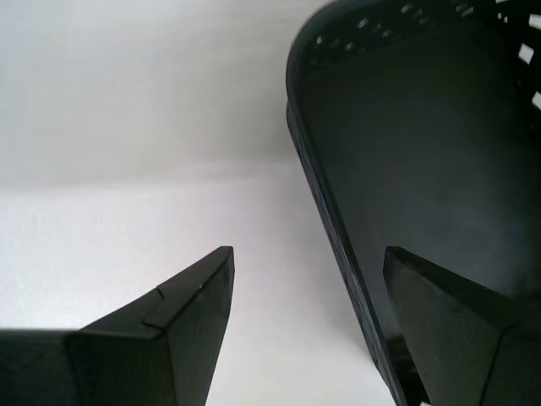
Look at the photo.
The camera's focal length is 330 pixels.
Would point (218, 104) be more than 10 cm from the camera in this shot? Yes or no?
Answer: yes
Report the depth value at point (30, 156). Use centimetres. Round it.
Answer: 17 cm
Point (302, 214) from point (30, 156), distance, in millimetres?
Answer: 142 mm
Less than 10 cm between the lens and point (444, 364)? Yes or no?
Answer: yes
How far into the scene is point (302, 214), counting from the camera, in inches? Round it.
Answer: 7 in
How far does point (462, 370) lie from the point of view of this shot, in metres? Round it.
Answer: 0.07 m
